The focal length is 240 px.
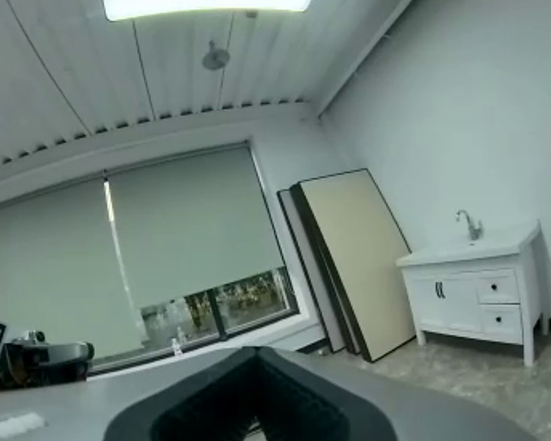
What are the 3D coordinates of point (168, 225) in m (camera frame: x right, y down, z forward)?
(-1.179, 0.048, 2.537)

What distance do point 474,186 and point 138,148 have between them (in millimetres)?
3266

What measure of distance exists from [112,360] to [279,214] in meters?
2.52

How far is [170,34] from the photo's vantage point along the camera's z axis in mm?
1506

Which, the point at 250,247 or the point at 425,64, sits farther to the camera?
the point at 250,247

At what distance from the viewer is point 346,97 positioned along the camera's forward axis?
2711 mm

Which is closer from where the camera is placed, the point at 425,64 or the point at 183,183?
the point at 425,64

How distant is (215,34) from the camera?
1.66 m

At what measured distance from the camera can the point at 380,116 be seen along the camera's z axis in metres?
2.36

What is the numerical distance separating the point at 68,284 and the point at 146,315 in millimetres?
962

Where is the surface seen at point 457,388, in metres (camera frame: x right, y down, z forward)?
(1.179, 1.054, 1.158)

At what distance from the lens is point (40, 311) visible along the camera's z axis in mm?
1904

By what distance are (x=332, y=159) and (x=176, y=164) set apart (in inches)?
76.82

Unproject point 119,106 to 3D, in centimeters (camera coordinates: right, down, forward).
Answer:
(-152.6, -114.4, 201.3)

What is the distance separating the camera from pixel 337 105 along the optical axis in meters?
2.91

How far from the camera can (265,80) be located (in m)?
2.47

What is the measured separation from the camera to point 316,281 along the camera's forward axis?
2.47 meters

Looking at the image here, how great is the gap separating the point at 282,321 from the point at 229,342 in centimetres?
65.2

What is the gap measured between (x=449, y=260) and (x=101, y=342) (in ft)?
10.81

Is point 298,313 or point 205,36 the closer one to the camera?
point 205,36

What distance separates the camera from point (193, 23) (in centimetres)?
148.5
